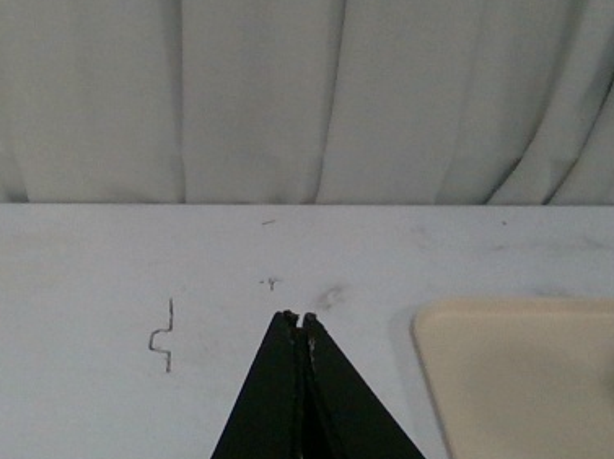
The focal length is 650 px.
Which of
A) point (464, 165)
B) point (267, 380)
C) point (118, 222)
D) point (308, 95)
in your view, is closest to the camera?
point (267, 380)

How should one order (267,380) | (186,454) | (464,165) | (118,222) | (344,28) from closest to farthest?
(267,380) < (186,454) < (344,28) < (118,222) < (464,165)

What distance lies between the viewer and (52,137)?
51.5 centimetres

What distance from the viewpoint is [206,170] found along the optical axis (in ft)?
1.824

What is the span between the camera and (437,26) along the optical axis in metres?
0.487

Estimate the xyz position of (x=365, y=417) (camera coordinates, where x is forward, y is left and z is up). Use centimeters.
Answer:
(7.9, -0.7, -2.2)

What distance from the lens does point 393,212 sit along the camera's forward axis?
603 millimetres

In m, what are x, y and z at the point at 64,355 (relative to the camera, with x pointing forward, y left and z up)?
(0.429, 0.164, -0.086)

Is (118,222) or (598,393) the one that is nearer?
(598,393)

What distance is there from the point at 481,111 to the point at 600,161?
125mm

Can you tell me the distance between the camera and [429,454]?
39.6 cm

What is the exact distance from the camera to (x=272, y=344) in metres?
0.091

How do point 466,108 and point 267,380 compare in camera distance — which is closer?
point 267,380

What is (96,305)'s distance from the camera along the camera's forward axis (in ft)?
1.544

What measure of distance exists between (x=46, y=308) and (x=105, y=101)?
167 mm

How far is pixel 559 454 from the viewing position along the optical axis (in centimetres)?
40.7

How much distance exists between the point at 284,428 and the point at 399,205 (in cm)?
54.6

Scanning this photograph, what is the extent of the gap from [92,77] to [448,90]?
0.281m

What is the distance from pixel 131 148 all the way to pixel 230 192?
3.84 inches

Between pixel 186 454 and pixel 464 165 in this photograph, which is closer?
pixel 186 454

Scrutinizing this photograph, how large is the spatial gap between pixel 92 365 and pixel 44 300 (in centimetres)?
7.7

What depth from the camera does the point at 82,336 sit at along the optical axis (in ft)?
1.457

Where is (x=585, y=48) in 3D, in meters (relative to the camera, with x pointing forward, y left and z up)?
(0.515, -0.211, 0.139)
